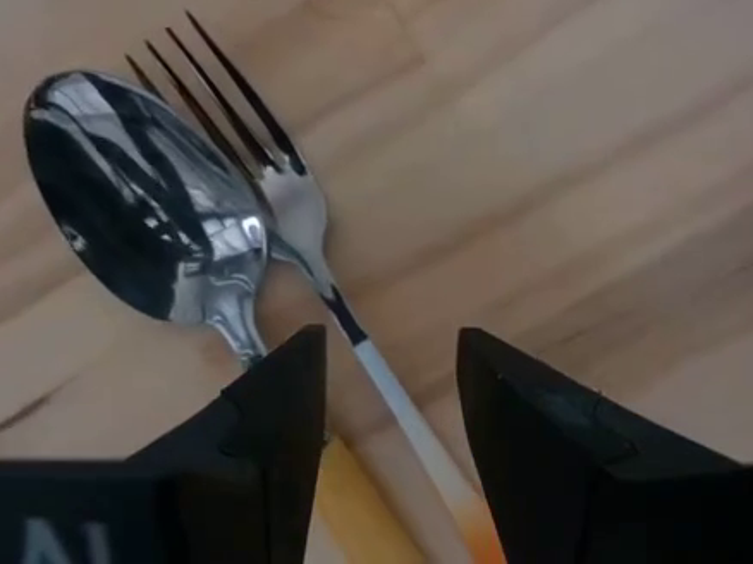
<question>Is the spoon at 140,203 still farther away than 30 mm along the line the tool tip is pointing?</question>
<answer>No.</answer>
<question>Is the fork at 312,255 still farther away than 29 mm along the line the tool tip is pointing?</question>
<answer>No.</answer>
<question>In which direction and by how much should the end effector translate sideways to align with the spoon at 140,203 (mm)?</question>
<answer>53 mm to the left.</answer>
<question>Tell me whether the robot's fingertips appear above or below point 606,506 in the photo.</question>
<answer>Above.</answer>
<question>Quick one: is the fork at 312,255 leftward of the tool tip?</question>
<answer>Yes.</answer>
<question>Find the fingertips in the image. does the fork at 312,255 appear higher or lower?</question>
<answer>Higher.</answer>
